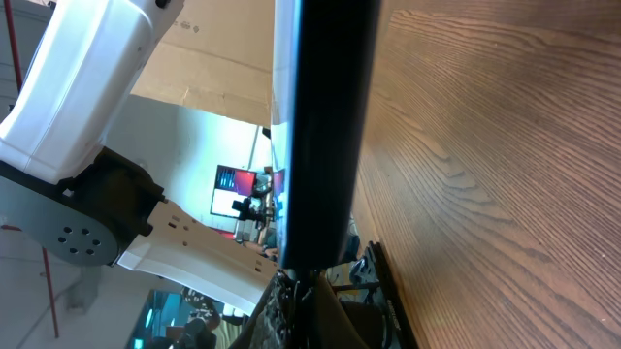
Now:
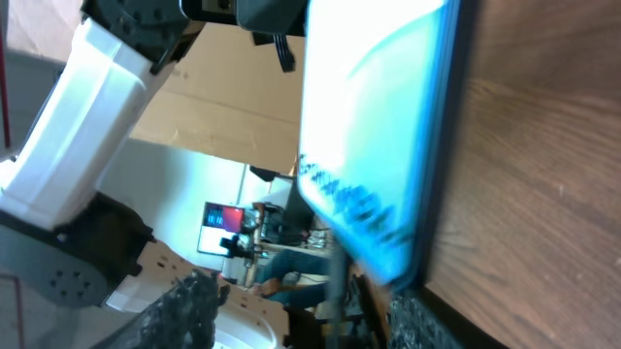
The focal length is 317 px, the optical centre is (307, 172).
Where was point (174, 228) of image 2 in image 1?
[186, 190]
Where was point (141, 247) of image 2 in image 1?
[151, 207]
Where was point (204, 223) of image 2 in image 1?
[216, 186]
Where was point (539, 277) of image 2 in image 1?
[589, 255]
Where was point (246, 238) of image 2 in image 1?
[258, 202]
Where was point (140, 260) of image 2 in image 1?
[150, 220]
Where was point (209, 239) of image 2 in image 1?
[221, 202]
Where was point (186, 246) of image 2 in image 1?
[199, 208]
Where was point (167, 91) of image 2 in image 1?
[175, 45]
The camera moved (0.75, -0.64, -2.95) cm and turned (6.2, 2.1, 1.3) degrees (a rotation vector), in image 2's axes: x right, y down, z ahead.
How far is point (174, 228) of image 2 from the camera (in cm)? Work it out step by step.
Match in image 1: (186, 190)
Lens distortion: small
Corrected for the turn = (186, 190) rotated by (-6.2, -2.1, -1.3) degrees = (172, 228)
Disparity in x = 172 - 174 = -2 px, too small to triangulate
Depth ≈ 373.9 cm
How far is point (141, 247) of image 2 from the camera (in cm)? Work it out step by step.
Match in image 1: (151, 207)
Lens distortion: small
Corrected for the turn = (151, 207) rotated by (-6.2, -2.1, -1.3) degrees = (134, 247)
Disparity in x = 134 - 141 = -7 px, too small to triangulate
Depth ≈ 33.1 cm
